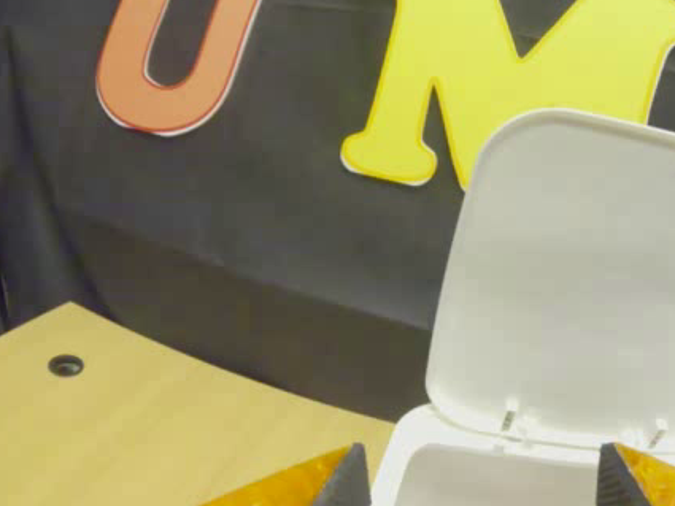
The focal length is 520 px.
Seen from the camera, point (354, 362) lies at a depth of 65.4 cm.
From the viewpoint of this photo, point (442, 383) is 26.0 cm away.
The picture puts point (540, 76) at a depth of 47.4 cm.
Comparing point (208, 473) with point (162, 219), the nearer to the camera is point (208, 473).
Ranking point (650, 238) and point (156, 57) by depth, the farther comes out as point (156, 57).
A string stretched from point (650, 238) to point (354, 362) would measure 50.5 cm.
